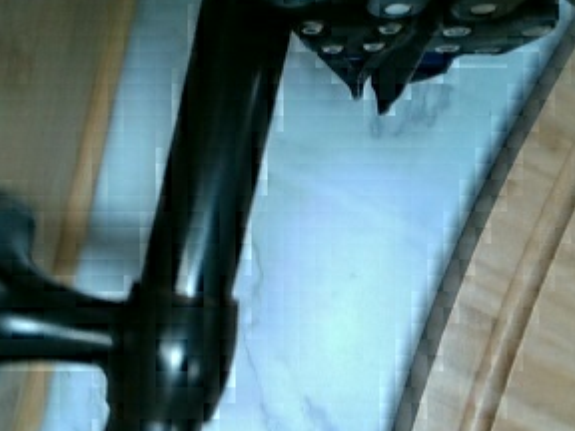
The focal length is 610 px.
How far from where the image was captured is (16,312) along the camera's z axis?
12.0 centimetres

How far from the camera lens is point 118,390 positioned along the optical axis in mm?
122

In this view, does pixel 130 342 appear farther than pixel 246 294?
No

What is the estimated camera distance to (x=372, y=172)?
217mm

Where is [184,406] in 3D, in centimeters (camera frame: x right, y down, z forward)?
(-2.0, 3.7, 12.1)

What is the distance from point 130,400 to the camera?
0.121 metres

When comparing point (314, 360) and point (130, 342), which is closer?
point (130, 342)

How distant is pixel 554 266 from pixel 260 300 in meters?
0.097

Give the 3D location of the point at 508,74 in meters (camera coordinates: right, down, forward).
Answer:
(0.076, -0.049, 0.219)

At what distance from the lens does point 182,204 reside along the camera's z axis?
0.123m

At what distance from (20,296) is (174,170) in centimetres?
4.0

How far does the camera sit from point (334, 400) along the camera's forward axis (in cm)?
21.5

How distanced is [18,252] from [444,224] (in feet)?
0.467

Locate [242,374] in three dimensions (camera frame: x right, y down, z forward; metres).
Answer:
(-0.016, 0.055, 0.214)

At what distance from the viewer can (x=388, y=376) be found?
21.6 centimetres

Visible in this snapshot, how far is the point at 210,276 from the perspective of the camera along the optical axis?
0.124 metres

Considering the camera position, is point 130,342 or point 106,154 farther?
point 106,154

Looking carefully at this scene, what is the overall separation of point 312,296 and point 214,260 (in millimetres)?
96

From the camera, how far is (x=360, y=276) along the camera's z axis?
0.216m

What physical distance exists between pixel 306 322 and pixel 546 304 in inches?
3.07

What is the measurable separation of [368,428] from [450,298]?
0.053 metres
